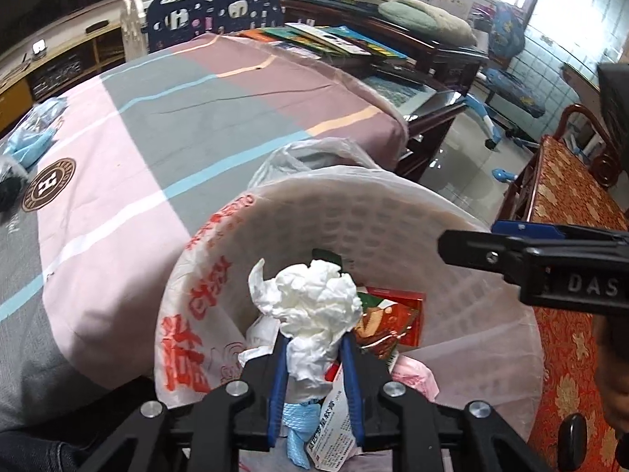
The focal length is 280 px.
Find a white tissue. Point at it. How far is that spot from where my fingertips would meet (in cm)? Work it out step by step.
Where the fingertips would meet: at (314, 339), depth ≈ 13.1 cm
White tissue: at (315, 303), depth ≈ 11.0 cm
Ahead = object depth − fingertip depth = 11.0 − 13.1 = -2.1 cm
Right of the fingertips ≈ 0.0 cm
Down from the fingertips ≈ -2.0 cm
Distance = √(ahead² + right² + down²) = √((-2.1)² + 0.0² + (-2.0)²) = 2.9 cm
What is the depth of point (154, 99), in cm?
28.3
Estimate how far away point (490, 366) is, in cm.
20.5
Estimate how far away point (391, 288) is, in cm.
31.5
